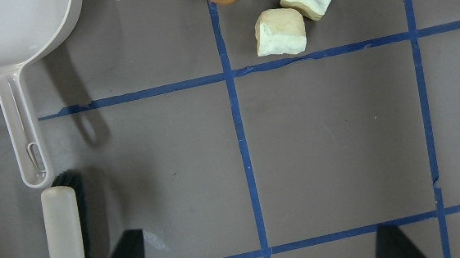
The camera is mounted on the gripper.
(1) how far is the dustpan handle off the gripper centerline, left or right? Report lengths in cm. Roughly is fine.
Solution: left by 23
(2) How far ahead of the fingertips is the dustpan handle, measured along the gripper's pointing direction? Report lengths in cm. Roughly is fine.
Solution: 24
